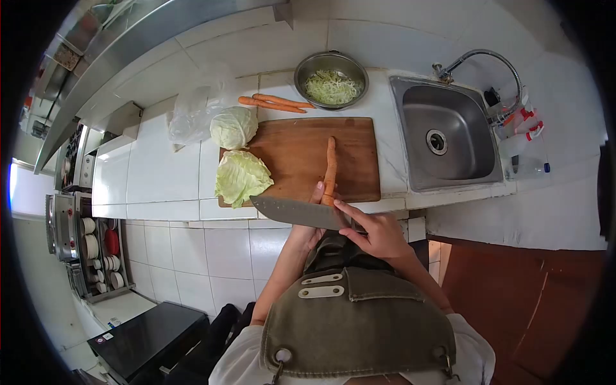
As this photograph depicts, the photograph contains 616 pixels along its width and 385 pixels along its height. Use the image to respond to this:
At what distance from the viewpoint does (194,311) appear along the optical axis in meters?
1.291

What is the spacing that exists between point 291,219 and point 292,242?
6.5 cm

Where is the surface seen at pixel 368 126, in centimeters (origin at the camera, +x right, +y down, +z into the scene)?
(14.8, -16.9, 48.5)

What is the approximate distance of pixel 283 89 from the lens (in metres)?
0.525

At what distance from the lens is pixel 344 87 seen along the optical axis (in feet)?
1.606

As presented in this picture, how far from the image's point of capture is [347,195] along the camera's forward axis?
0.467 meters

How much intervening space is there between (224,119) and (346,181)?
1.057 ft

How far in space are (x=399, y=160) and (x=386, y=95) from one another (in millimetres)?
213

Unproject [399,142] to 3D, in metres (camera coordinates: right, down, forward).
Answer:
(0.246, -0.135, 0.505)

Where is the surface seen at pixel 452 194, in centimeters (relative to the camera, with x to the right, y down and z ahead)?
(42.2, 1.3, 48.6)

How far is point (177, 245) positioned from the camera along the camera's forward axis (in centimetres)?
136.4

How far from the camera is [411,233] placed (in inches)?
53.93

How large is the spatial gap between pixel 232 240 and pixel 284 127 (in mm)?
1178

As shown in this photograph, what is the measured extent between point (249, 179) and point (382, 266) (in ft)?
1.273

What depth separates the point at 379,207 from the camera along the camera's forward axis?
48.8 cm

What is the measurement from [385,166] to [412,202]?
0.412 ft

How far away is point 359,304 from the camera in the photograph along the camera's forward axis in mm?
219

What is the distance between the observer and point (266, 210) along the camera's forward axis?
0.292 meters
